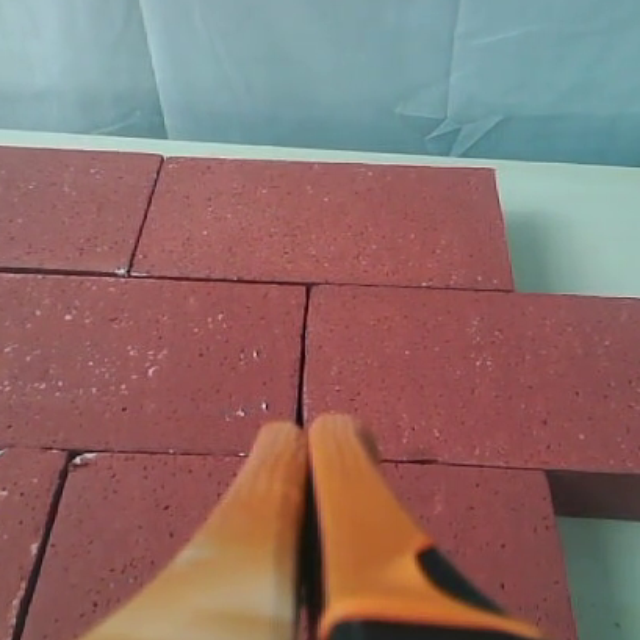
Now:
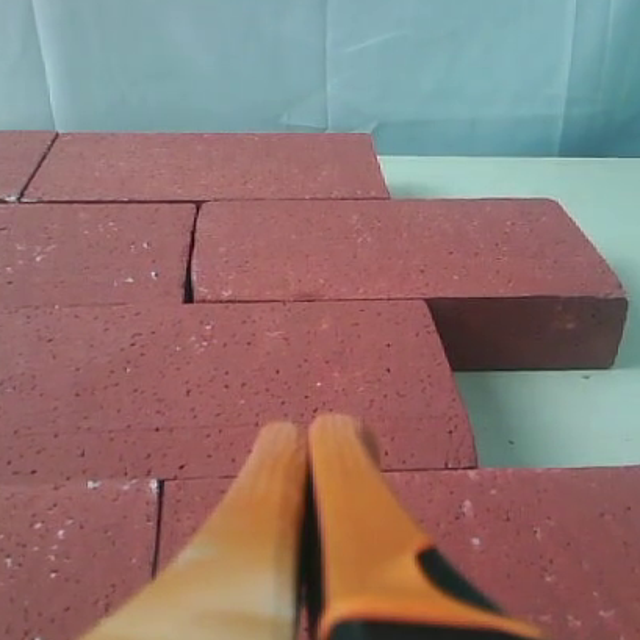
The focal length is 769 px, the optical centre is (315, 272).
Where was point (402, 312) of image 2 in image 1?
[521, 491]
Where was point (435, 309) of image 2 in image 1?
[555, 482]
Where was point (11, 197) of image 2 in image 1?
[121, 270]
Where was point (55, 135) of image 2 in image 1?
[160, 161]
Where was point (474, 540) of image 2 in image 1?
out of view
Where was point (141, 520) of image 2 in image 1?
out of view
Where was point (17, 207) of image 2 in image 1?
[127, 283]
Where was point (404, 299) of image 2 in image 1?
[523, 470]
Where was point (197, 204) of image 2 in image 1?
[308, 288]
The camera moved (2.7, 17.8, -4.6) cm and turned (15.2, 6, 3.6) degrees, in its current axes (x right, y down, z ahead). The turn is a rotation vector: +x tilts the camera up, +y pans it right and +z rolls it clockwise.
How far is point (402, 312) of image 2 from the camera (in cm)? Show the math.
Same point in image 1: (521, 491)
Lens distortion: small
Corrected for the turn = (521, 491) rotated by (-15.2, -6, -3.6) degrees = (477, 714)
Shift in y = 714 - 312 = 402 px
Pixels from centre = 714 - 272 = 442 px
Depth = (focal length × move down - pixels from centre × move ahead) / shift = (769 × 17.8 - 442 × (-4.6)) / 402 = (13688.2 - (-2033.2)) / 402 = 15721.4 / 402 = 39.1 cm
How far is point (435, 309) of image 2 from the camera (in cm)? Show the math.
Same point in image 1: (555, 482)
Lens distortion: small
Corrected for the turn = (555, 482) rotated by (-15.2, -6, -3.6) degrees = (511, 699)
Shift in y = 699 - 309 = 390 px
Pixels from centre = 699 - 272 = 427 px
Depth = (focal length × move down - pixels from centre × move ahead) / shift = (769 × 17.8 - 427 × (-4.6)) / 390 = (13688.2 - (-1964.2)) / 390 = 15652.4 / 390 = 40.1 cm
